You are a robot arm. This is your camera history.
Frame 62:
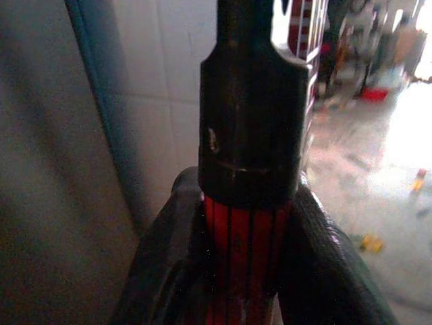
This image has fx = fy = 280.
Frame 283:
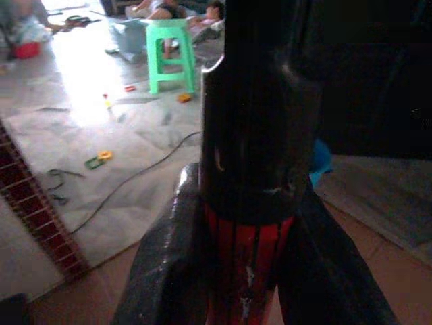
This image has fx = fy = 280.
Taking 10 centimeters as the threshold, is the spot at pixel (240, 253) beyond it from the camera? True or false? False
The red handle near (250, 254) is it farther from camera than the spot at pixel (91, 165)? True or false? False
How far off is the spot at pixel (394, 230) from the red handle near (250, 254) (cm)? 115.8 centimeters
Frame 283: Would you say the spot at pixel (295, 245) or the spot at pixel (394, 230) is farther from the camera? The spot at pixel (394, 230)
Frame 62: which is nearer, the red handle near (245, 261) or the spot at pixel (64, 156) The red handle near (245, 261)
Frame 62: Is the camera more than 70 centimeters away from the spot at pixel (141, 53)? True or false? False
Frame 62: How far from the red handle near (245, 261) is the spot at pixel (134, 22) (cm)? 51.4 centimeters
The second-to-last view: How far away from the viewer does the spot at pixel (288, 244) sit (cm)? 6.7 centimeters
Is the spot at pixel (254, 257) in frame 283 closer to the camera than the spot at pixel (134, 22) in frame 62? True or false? True
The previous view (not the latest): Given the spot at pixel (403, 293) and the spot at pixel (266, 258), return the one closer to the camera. The spot at pixel (266, 258)
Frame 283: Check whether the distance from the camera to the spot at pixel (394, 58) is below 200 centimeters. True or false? True
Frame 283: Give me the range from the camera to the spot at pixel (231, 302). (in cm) 7.5 centimeters
